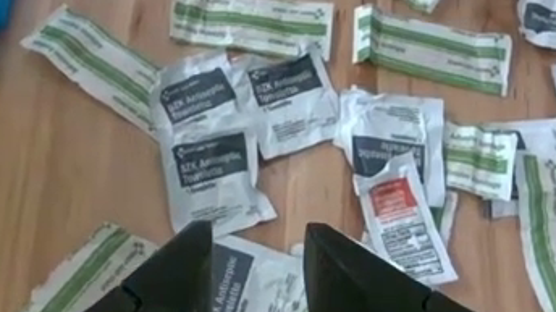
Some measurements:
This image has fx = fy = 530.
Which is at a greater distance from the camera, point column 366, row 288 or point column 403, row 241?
Of point column 366, row 288 and point column 403, row 241, the one farther from the camera is point column 403, row 241.
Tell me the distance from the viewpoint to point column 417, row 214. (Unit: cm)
The camera sees point column 417, row 214 at a depth of 25.4 centimeters.
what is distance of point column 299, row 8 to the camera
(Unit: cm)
From the lens, point column 299, row 8 is about 28.7 centimeters away.
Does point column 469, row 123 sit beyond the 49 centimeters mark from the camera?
No.
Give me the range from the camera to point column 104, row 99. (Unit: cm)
Point column 104, row 99 sits 25.3 centimeters from the camera.
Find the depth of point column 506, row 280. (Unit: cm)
From the viewpoint of this photo, point column 506, row 280 is 25.3 centimeters away.
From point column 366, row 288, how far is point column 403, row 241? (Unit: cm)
Point column 366, row 288 and point column 403, row 241 sit about 17.8 centimeters from each other.
